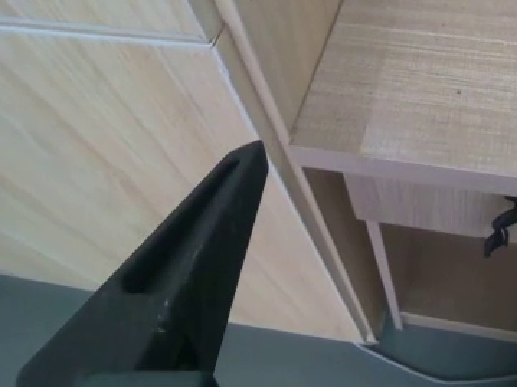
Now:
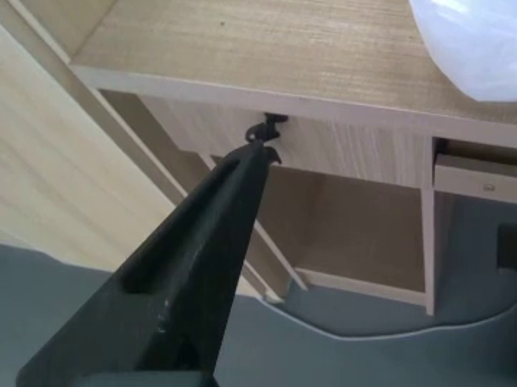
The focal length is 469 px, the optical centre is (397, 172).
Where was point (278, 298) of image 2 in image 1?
[374, 340]
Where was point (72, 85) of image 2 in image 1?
[281, 165]
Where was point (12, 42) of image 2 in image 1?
[243, 127]
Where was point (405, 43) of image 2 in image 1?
out of view
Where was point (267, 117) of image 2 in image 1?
[511, 201]
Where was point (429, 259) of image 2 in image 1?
out of view
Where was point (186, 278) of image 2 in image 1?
on the gripper
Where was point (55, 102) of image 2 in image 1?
hidden
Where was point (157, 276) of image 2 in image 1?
on the gripper
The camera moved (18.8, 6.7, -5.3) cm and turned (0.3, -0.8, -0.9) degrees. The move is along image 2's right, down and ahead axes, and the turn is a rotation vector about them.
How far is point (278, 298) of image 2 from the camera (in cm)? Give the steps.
Same point in image 1: (374, 340)
Lens distortion: small
Corrected for the turn = (374, 340) rotated by (-0.3, 0.8, 0.9) degrees = (378, 342)
Shift in x = 378 - 278 = 100 px
Pixels from centre = 378 - 397 = -19 px
Depth = (focal length * move right - pixels from centre * move ahead) / shift = (469 * 18.8 - (-19) * (-5.3)) / 100 = (8817.2 - 100.7) / 100 = 8716.5 / 100 = 87.2 cm
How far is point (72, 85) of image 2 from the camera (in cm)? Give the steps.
Same point in image 1: (281, 165)
Lens distortion: small
Corrected for the turn = (281, 165) rotated by (-0.3, 0.8, 0.9) degrees = (288, 166)
Shift in x = 288 - 72 = 216 px
Pixels from centre = 288 - 397 = -109 px
Depth = (focal length * move right - pixels from centre * move ahead) / shift = (469 * 18.8 - (-109) * (-5.3)) / 216 = (8817.2 - 577.7) / 216 = 8239.5 / 216 = 38.1 cm
